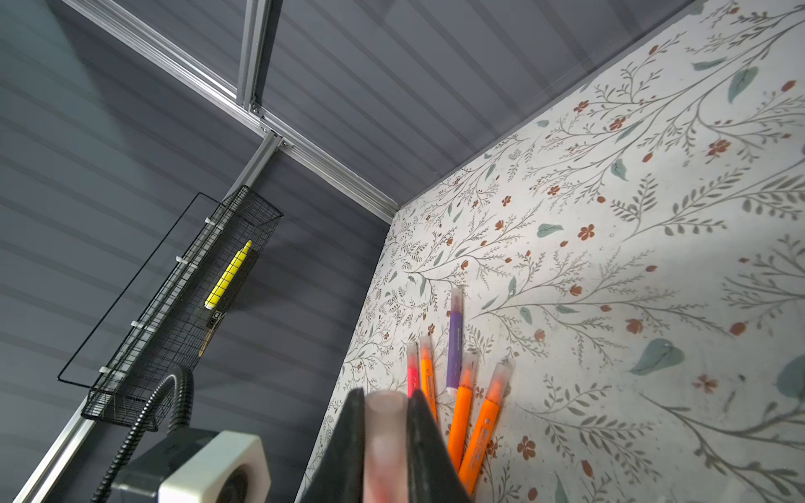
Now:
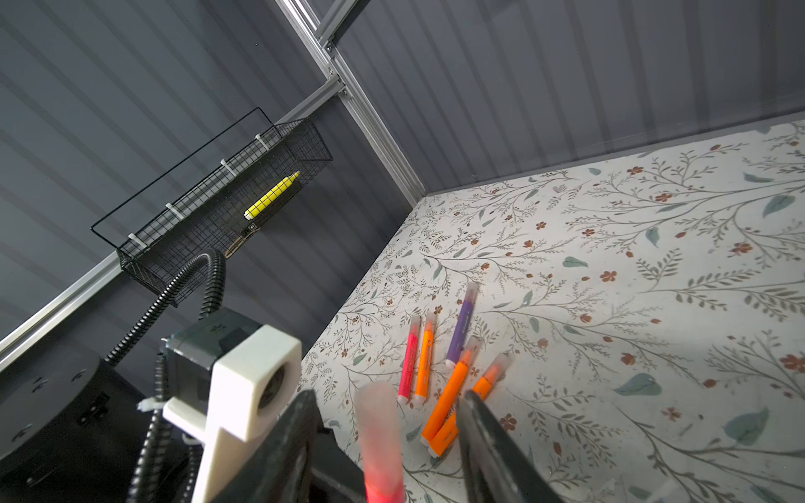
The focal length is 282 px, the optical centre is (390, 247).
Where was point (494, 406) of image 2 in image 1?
[508, 430]
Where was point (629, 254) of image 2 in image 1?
[601, 199]
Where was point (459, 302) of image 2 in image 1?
[448, 314]
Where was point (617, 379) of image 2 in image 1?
[630, 356]
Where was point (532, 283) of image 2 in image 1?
[512, 268]
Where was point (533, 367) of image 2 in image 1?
[537, 368]
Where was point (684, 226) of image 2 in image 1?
[648, 147]
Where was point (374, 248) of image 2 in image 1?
[364, 281]
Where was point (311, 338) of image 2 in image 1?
[324, 400]
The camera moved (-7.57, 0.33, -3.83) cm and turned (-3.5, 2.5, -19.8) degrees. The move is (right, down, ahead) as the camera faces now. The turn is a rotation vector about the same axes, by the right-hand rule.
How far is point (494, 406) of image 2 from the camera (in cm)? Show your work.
Match in image 1: (508, 430)
Lens distortion: small, but non-square pixels can throw off triangulation
Depth by eye ≈ 31.4 cm
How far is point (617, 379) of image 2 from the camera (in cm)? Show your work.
Match in image 1: (630, 356)
Lens distortion: small
With the camera's turn undone = (630, 356) rotated by (3.5, -2.5, 19.8) degrees = (559, 402)
Parallax in x = 559 - 617 = -58 px
Pixels from centre = 559 - 390 = 169 px
Depth = (focal length × move right - pixels from centre × move ahead) / parallax = (282 × (-7.57) - 169 × (-3.83)) / (-58) = (-2134.74 - (-647.27)) / (-58) = -1487.47 / (-58) = 25.6 cm
